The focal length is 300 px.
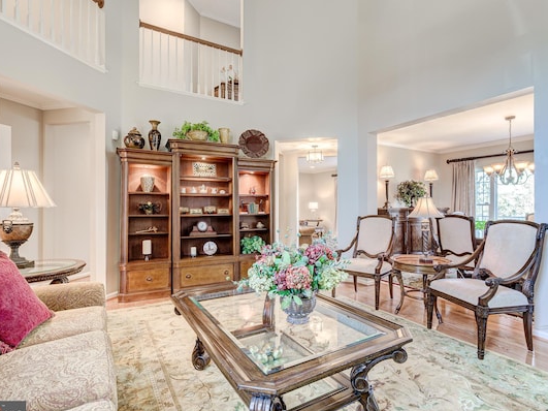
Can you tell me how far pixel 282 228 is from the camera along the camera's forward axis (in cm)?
571

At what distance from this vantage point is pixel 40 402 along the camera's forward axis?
1174mm

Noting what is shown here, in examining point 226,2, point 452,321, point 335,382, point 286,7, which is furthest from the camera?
point 226,2

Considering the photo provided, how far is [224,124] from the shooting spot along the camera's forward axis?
4.79m

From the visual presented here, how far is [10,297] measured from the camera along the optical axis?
5.47 ft

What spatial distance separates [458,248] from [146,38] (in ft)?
18.3

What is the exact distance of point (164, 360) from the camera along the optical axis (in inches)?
91.1

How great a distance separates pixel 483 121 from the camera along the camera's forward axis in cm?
521

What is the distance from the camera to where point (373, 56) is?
446cm

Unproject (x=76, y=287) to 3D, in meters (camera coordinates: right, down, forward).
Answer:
(-1.45, 0.61, 2.28)

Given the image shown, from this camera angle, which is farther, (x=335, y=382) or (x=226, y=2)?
(x=226, y=2)

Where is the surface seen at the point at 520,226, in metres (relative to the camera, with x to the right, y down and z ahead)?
(2.20, 0.19, 2.60)

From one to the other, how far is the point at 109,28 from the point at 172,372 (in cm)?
412

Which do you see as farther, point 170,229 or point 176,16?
point 176,16

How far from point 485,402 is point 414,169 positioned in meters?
6.53

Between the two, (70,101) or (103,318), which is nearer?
(103,318)

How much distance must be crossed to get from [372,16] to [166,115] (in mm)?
3412

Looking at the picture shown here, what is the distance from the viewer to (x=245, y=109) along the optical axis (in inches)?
194

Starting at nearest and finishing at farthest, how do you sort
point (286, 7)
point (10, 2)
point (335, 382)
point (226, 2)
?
point (335, 382) → point (10, 2) → point (286, 7) → point (226, 2)

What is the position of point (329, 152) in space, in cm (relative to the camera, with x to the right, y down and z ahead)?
(116, -110, 615)

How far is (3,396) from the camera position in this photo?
1.19 m

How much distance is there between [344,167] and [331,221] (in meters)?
6.30

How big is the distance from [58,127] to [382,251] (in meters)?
5.13
